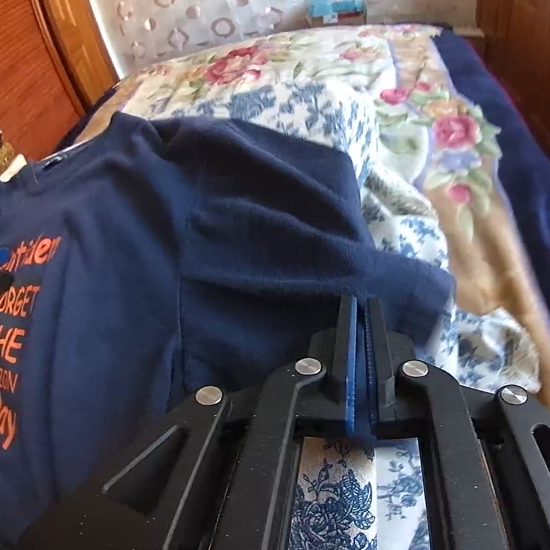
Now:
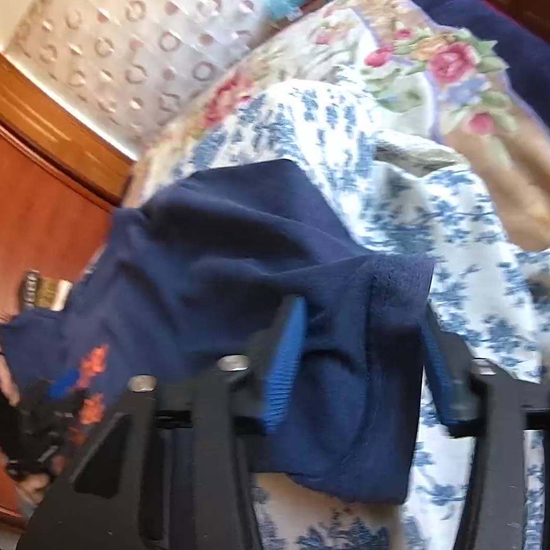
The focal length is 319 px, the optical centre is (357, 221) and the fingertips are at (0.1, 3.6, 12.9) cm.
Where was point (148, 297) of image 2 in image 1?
[140, 209]
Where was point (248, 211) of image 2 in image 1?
[303, 177]
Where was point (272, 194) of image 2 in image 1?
[324, 174]
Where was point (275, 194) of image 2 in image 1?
[326, 175]
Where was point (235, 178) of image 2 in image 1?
[282, 143]
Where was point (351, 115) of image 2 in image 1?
[368, 137]
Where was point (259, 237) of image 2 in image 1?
[310, 203]
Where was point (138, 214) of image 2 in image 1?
[150, 128]
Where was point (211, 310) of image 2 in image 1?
[236, 247]
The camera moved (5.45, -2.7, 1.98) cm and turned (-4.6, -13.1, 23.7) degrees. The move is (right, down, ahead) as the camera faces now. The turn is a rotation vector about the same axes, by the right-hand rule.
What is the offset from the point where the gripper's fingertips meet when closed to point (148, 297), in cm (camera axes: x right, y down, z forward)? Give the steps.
Same point in image 1: (140, 209)
Lens distortion: too large to triangulate
Depth ≈ 18.2 cm
Right of the camera ≈ -14.5 cm
Down from the camera ≈ 5.3 cm
Offset = (right, down, depth) - fingertips = (-14.5, 5.3, 18.2) - (0.1, 3.6, 12.9) = (-14.6, 1.7, 5.3) cm
If I closed now, would that point be between the fingertips? no
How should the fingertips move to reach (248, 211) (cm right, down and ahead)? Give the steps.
Same point in image 1: (303, 177)
Lens distortion: small
Without the rotation = (303, 177) rotated by (4.6, 13.1, -23.7) degrees = (356, 163)
Parallax in x = 356 - 248 = 108 px
Pixels from centre = 356 - 357 = -1 px
Depth = (focal length * move right - pixels from centre * move ahead) / parallax = (319 * 5.45 - (-1) * 1.98) / 108 = (1738.55 - (-1.98)) / 108 = 1740.53 / 108 = 16.1 cm
Right of the camera ≈ -5.8 cm
Down from the camera ≈ -0.5 cm
Offset = (right, down, depth) - fingertips = (-5.8, -0.5, 16.1) - (0.1, 3.6, 12.9) = (-5.9, -4.1, 3.2) cm
If I closed now, would that point be between the fingertips? no
